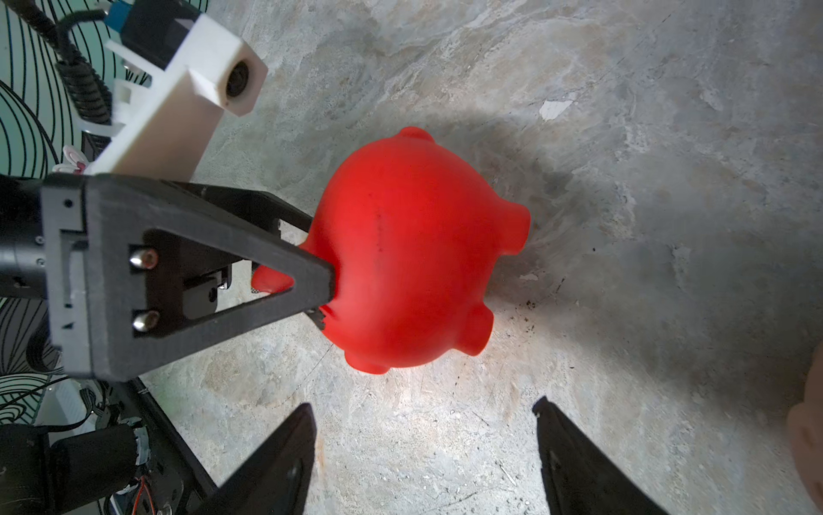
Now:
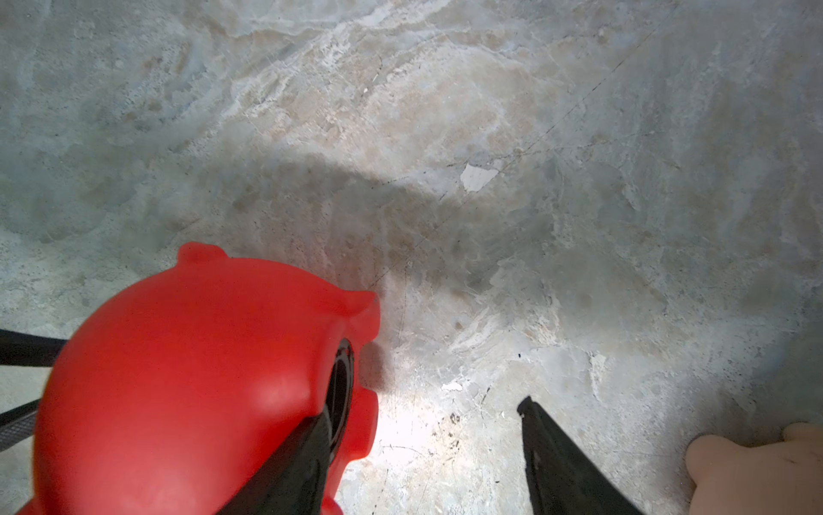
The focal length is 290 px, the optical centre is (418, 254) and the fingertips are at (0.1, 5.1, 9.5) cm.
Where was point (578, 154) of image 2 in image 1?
[650, 74]
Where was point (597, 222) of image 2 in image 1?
[673, 126]
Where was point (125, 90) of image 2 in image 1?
[328, 99]
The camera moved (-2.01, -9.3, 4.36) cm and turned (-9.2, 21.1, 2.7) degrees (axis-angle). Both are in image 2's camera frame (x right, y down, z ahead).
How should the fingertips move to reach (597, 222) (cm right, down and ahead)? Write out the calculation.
Same point in image 1: (673, 126)
Lens distortion: small
With the camera's turn undone = (673, 126) rotated by (9.2, -21.1, -2.7) degrees = (531, 92)
Disparity in y = 92 - 222 = -130 px
Pixels from centre = 92 - 254 = -162 px
Depth = (focal length * move down - pixels from centre * move ahead) / disparity = (290 * (-9.3) - (-162) * 4.36) / (-130) = (-2697 - (-706.32)) / (-130) = -1990.68 / (-130) = 15.3 cm
Right of the camera = (x - centre x) * depth / focal length = (597 - 418) * 15.3 / 290 = 9.4 cm
Down from the camera = (y - centre y) * depth / focal length = (222 - 254) * 15.3 / 290 = -1.7 cm
Offset = (right, down, depth) - fingertips = (9.4, -1.7, 15.3) - (0.1, 5.1, 9.5) = (9.3, -6.8, 5.8) cm
If I closed now, would that point be between the fingertips? no
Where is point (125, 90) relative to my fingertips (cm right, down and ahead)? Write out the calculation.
Same point in image 1: (328, 99)
Lens distortion: small, but non-square pixels can throw off triangulation
Depth: about 17.5 cm
Right of the camera: about -17.8 cm
Down from the camera: about -9.3 cm
Offset = (right, down, depth) - fingertips = (-17.8, -9.3, 17.5) - (0.1, 5.1, 9.5) = (-17.9, -14.4, 8.0) cm
If I closed now, would that point be between the fingertips? no
